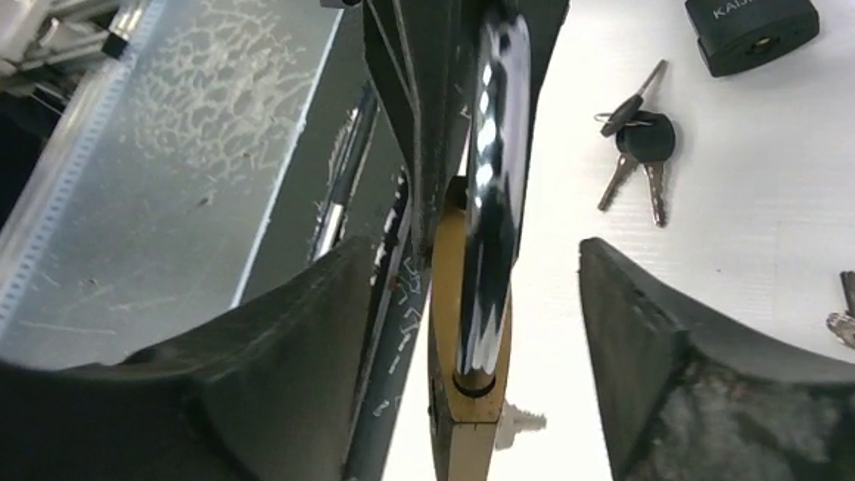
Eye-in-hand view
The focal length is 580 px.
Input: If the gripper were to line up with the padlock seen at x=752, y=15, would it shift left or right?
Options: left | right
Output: right
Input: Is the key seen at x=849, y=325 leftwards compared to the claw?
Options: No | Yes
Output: No
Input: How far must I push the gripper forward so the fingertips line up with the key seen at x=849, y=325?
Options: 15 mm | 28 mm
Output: 28 mm
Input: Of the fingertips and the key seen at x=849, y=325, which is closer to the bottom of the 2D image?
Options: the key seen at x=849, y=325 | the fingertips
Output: the key seen at x=849, y=325
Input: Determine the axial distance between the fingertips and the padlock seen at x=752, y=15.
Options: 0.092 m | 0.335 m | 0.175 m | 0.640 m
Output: 0.175 m
